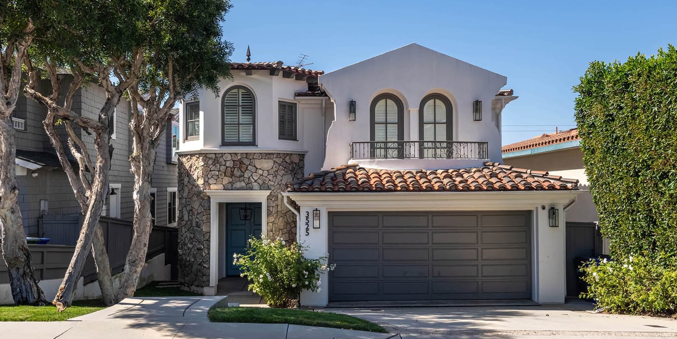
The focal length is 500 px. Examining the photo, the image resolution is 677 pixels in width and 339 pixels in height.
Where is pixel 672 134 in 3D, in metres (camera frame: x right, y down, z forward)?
(5.73, -0.59, 8.73)

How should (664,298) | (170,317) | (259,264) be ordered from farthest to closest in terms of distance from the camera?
1. (259,264)
2. (664,298)
3. (170,317)

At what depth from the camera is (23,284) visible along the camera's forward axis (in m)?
8.82

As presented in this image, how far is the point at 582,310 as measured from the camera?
34.4 feet

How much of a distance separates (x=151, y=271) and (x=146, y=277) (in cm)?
50

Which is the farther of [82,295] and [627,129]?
[82,295]

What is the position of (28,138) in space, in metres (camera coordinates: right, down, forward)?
(-8.38, -0.84, 13.48)

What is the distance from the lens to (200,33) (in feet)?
35.8

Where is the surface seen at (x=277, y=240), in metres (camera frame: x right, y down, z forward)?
(-1.35, 1.59, 11.22)

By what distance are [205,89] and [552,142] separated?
36.0 feet

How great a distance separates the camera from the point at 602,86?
1020 centimetres

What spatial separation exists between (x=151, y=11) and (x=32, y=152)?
6.05m

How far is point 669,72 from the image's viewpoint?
875 cm

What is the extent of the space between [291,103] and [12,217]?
7.34 metres

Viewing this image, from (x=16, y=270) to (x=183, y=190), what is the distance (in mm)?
5298

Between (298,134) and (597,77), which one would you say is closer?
(597,77)

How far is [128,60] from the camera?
34.8 ft

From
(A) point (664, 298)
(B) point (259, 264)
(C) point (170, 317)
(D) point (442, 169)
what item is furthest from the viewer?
(D) point (442, 169)

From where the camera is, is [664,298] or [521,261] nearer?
[664,298]

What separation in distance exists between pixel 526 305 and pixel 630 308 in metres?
2.19

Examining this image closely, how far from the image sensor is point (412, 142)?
42.9 feet

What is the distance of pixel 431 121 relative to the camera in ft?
44.6

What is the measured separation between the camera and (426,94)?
1352 cm
